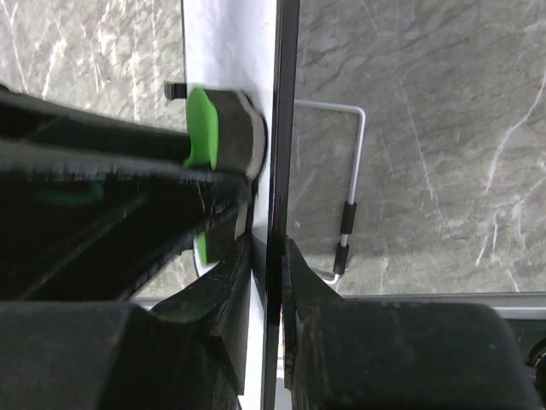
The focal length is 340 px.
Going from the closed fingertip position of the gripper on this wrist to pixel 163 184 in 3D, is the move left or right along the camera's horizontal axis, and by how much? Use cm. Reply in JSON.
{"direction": "left", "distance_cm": 3.1}

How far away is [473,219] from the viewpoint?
240 mm

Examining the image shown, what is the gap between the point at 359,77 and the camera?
0.242m

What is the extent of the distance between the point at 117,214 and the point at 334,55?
202 mm

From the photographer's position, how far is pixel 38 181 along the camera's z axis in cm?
8.7

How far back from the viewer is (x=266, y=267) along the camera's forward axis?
4.65 inches

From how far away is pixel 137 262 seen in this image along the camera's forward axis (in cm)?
11.4

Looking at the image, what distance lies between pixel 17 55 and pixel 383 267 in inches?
18.58

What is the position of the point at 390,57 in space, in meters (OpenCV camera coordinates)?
(0.076, -0.100, 0.230)

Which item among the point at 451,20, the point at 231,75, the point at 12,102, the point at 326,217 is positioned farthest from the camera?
the point at 326,217

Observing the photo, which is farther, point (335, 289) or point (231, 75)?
point (335, 289)

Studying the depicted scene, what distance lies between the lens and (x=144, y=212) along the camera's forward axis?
0.351 feet

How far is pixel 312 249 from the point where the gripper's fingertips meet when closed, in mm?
161

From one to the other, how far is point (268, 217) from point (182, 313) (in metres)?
0.053

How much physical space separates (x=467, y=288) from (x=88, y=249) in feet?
0.857

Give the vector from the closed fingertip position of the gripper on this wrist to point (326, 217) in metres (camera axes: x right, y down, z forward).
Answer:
(0.045, -0.006, 0.139)

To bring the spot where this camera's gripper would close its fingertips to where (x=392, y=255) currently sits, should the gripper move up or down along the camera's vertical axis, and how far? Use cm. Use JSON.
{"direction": "down", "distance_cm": 2.5}

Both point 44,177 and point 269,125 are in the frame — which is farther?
point 269,125

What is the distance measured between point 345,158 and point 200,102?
169mm

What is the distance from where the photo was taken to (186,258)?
0.379 meters

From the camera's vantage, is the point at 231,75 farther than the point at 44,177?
Yes

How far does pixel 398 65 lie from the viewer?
0.229 metres

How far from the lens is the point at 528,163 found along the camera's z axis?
21.5cm

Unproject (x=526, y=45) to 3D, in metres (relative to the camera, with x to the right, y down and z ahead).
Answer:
(0.147, -0.094, 0.197)

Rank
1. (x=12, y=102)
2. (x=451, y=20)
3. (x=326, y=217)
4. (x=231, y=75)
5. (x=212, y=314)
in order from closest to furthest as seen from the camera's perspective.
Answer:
1. (x=212, y=314)
2. (x=12, y=102)
3. (x=231, y=75)
4. (x=451, y=20)
5. (x=326, y=217)

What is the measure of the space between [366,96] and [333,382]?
241mm

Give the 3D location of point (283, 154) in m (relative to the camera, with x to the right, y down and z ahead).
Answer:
(0.001, -0.016, 0.109)
